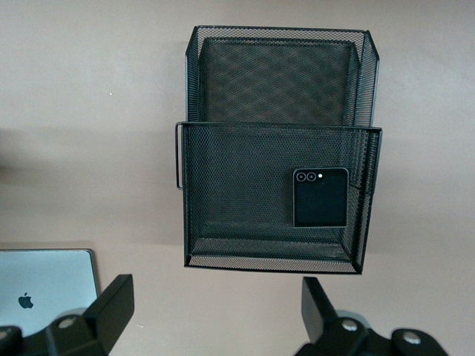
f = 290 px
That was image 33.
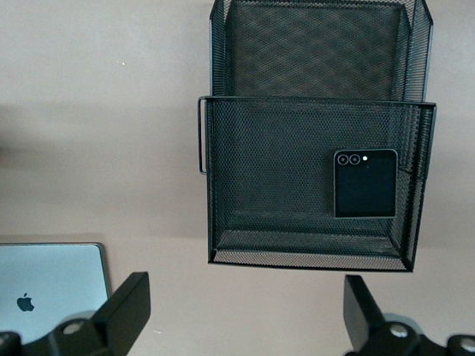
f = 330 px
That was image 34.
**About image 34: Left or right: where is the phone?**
right

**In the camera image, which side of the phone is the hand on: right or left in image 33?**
left

